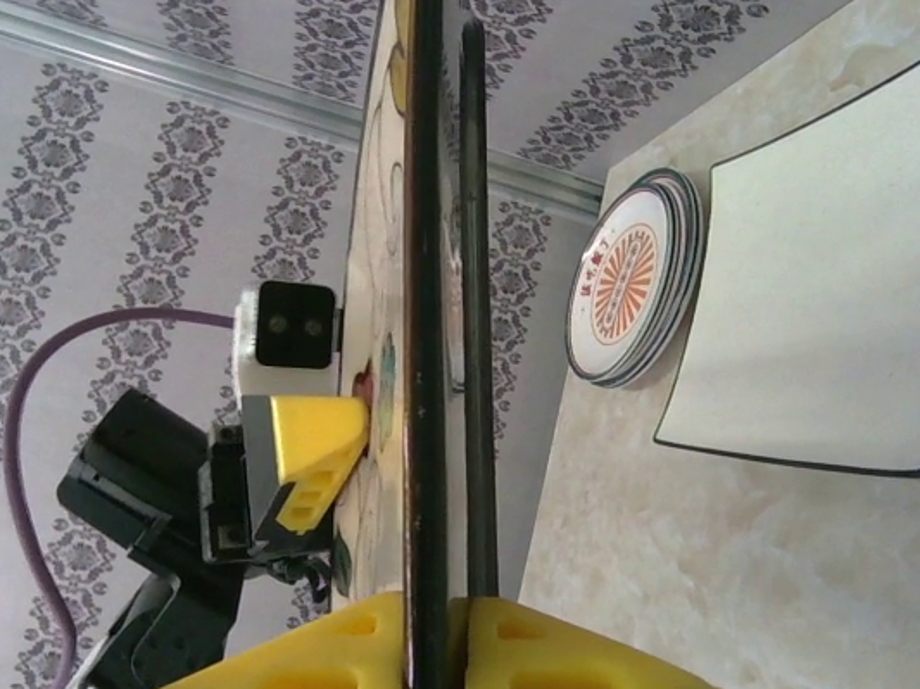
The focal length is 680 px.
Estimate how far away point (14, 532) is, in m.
0.717
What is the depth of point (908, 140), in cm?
37.5
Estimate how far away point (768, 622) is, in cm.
39.2
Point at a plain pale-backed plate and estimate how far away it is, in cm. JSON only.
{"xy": [825, 353], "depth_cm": 39.8}
